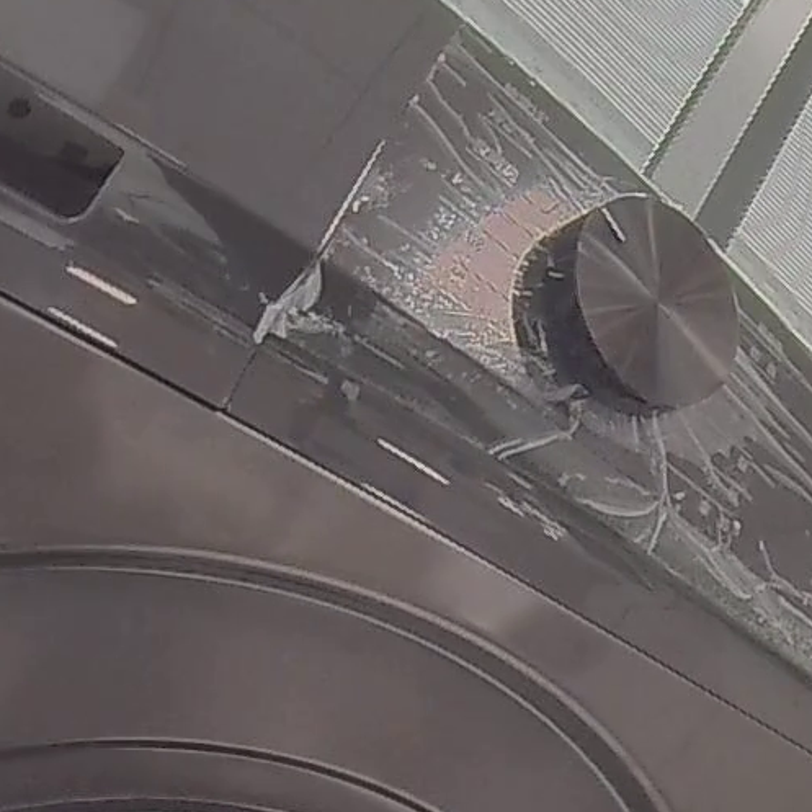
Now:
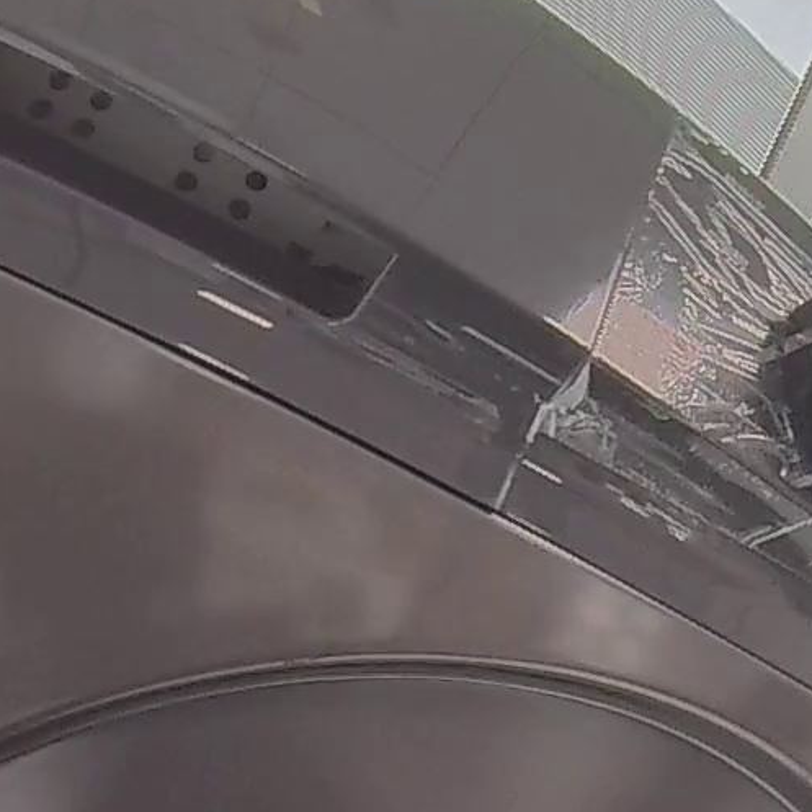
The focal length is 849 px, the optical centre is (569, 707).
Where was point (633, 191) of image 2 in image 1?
[392, 96]
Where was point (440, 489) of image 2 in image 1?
[170, 388]
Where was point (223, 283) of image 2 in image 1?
out of view
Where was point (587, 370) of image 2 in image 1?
[318, 271]
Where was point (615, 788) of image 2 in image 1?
[353, 692]
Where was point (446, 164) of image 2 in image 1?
[189, 66]
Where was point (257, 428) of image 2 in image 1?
out of view
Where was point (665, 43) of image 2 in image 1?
out of view
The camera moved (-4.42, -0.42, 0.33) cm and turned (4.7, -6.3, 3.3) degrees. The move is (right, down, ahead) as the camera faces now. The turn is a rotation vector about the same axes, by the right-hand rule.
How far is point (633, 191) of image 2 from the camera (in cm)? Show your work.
In image 1: (392, 96)
Lens distortion: too large to triangulate
Depth: about 18.1 cm
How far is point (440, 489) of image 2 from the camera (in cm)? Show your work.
In image 1: (170, 388)
Lens distortion: too large to triangulate
Depth: about 17.7 cm
